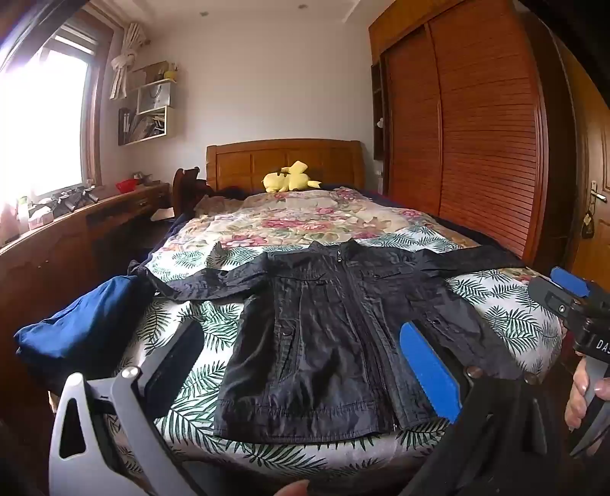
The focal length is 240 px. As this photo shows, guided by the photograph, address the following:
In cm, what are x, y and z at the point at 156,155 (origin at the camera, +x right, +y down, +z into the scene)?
(-140.7, -94.4, 179.1)

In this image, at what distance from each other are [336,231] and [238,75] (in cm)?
182.3

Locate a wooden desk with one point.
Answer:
[76, 229]

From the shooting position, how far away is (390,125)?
1607 millimetres

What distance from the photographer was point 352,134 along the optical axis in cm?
202.8

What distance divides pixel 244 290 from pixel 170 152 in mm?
1996

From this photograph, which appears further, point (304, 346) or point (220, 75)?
point (220, 75)

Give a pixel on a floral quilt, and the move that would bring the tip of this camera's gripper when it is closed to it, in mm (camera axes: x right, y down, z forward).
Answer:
(297, 218), offset (-28, -241, 1206)

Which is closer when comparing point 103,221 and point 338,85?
point 103,221

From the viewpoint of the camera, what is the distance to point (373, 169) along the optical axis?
2.173m

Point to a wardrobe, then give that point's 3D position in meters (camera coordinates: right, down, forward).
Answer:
(477, 134), at (0.836, -0.575, 0.780)

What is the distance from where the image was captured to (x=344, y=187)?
189.3cm

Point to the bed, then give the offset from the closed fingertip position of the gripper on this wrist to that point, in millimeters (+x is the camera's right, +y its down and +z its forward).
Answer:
(214,343), offset (-159, 126, 247)

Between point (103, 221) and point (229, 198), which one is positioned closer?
point (103, 221)

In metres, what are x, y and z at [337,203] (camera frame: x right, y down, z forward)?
(0.247, -0.352, 1.611)

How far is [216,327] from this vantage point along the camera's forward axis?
426 mm

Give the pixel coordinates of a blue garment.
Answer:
[84, 324]

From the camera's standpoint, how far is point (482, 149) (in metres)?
0.774

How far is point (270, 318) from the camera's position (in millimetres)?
440

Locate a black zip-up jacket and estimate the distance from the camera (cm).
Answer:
(324, 328), 41.1 cm

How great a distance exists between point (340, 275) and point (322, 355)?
332mm

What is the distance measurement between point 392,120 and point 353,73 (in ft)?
2.541

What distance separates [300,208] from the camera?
1.596m
